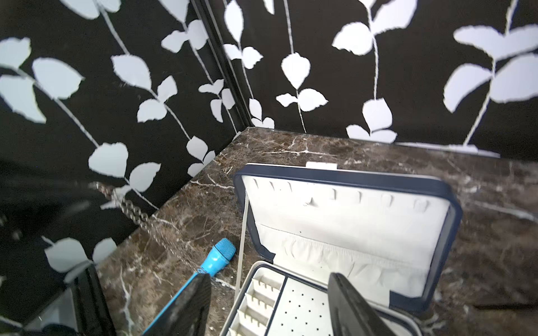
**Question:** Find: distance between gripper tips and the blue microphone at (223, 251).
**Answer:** Something like 33.5 cm.

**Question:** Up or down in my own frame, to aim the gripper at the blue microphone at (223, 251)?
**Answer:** Move the gripper down.

